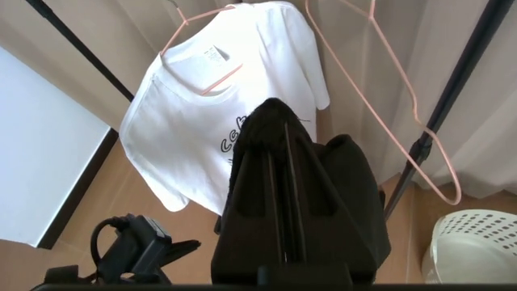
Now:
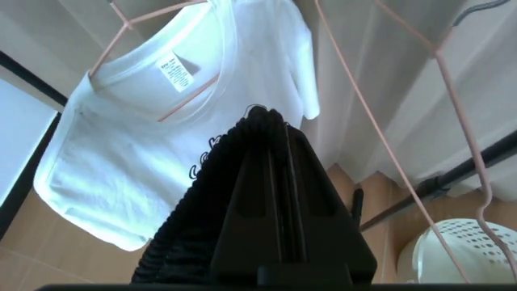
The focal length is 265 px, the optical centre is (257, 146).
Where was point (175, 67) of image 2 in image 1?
[213, 53]
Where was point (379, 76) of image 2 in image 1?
[379, 70]
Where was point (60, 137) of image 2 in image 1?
[139, 96]
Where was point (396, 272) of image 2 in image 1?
[419, 270]
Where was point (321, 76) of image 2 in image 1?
[328, 72]
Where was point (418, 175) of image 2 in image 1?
[435, 173]
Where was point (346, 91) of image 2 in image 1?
[354, 88]
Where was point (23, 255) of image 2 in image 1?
[76, 248]
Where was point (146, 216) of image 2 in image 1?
[188, 175]
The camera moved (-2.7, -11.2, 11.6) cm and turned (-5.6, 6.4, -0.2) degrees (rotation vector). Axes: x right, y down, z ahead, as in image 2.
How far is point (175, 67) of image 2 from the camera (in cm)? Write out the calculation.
Same point in image 1: (213, 53)
Lens distortion: small
With the camera's turn undone = (213, 53) rotated by (5.6, -6.4, 0.2) degrees = (180, 20)
Parallax in y = 20 - 67 = -47 px
Pixels from centre = 20 - 146 = -126 px
Depth = (focal length * move down - pixels from centre * move ahead) / parallax = (265 * (-11.2) - (-126) * 11.6) / (-47) = (-2968 - (-1461.6)) / (-47) = -1506.4 / (-47) = 32.1 cm
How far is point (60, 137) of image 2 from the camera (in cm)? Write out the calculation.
Same point in image 1: (139, 96)
Lens distortion: small
With the camera's turn undone = (139, 96) rotated by (5.6, -6.4, 0.2) degrees = (98, 64)
Parallax in y = 64 - 137 = -73 px
Pixels from centre = 64 - 146 = -82 px
Depth = (focal length * move down - pixels from centre * move ahead) / parallax = (265 * (-11.2) - (-82) * 11.6) / (-73) = (-2968 - (-951.2)) / (-73) = -2016.8 / (-73) = 27.6 cm
